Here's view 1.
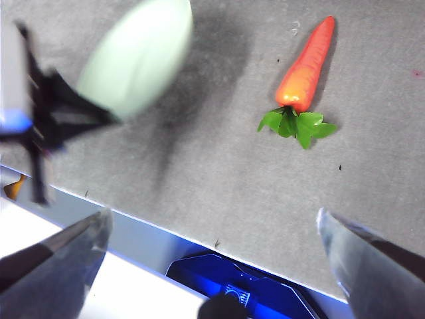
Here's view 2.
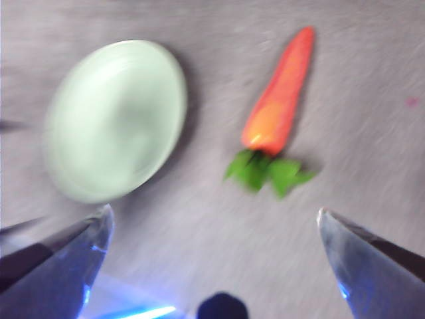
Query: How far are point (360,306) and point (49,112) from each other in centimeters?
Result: 46.4 centimetres
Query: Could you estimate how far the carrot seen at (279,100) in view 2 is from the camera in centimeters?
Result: 29.2 centimetres
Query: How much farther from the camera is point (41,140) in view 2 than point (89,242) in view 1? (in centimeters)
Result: 32.5 centimetres
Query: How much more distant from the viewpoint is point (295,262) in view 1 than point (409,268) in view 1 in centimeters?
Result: 23.3 centimetres
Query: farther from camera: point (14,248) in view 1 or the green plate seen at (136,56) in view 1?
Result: point (14,248) in view 1
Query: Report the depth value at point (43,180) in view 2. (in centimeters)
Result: 41.3 centimetres
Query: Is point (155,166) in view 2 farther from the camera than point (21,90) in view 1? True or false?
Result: true
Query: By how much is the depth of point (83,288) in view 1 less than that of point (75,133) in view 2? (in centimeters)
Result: 30.6 centimetres
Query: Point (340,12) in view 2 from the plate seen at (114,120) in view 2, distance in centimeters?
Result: 29.5 centimetres
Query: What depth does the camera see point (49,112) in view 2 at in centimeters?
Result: 43.9 centimetres
